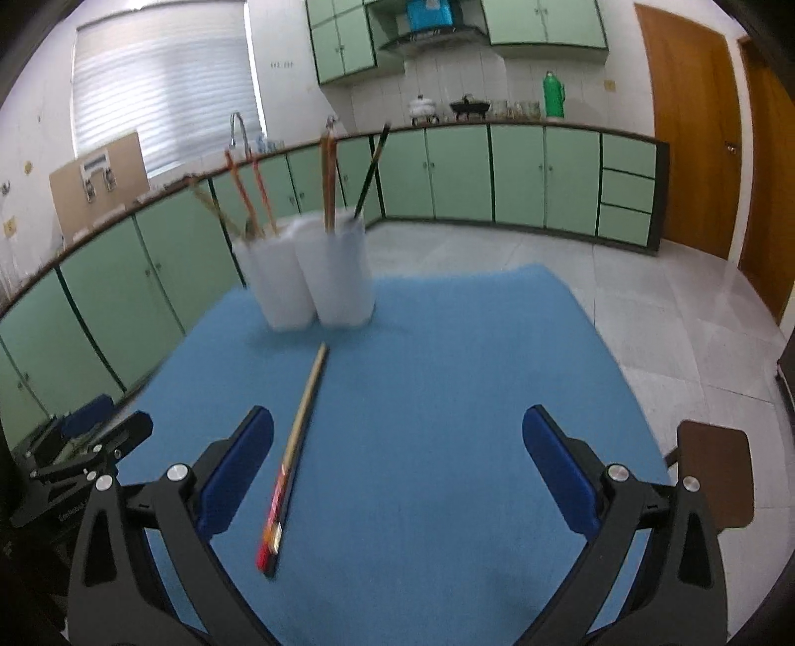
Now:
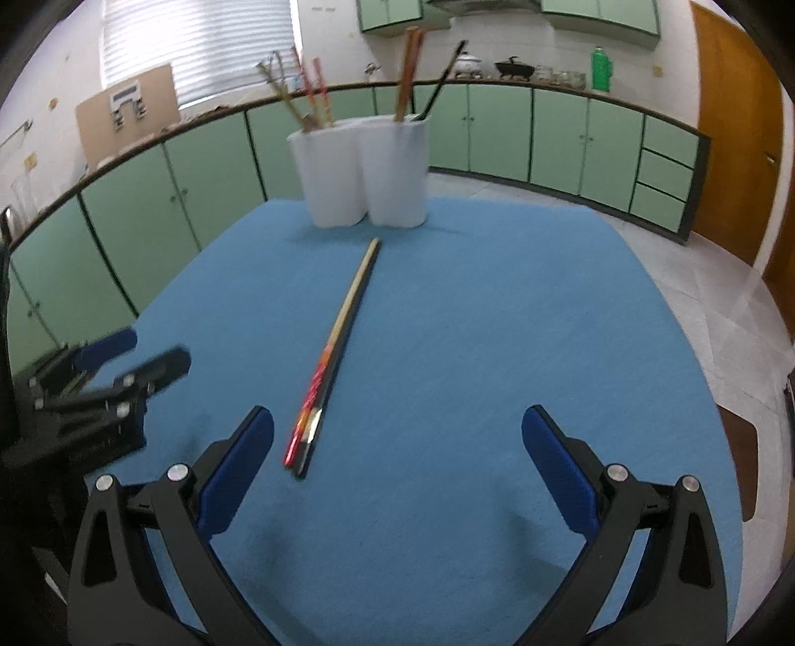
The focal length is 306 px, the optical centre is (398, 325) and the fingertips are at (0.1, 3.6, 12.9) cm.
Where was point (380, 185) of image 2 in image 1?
[323, 291]
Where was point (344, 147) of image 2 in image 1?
[284, 257]
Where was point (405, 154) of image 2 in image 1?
[340, 261]
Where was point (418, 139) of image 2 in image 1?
[350, 246]
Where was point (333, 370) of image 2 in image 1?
[288, 490]
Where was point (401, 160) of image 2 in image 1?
[338, 267]
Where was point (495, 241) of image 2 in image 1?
[438, 333]
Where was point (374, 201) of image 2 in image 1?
[320, 305]
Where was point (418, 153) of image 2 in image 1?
[353, 258]
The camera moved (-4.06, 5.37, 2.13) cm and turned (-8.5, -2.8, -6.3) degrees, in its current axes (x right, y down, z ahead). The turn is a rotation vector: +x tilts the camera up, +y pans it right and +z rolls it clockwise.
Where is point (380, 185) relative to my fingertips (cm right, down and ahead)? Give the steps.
Same point in image 1: (323, 291)
Lens distortion: too large to triangulate
Estimated depth ≈ 29.6 cm
Right of the camera ≈ -1.9 cm
Down from the camera ≈ -14.7 cm
From the fingertips = (right, down, depth) − fingertips = (-1.9, -14.7, 29.6) − (0.1, 3.6, 12.9) = (-2.0, -18.3, 16.7) cm
Is that point where the fingertips would close? no
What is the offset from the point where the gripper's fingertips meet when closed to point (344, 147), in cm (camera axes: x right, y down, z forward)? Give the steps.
Same point in image 1: (284, 257)
Lens distortion: too large to triangulate
Estimated depth ≈ 26.9 cm
Right of the camera ≈ -5.5 cm
Down from the camera ≈ -18.1 cm
From the fingertips = (right, down, depth) − fingertips = (-5.5, -18.1, 26.9) − (0.1, 3.6, 12.9) = (-5.6, -21.7, 14.0) cm
Is that point where the fingertips would close? no
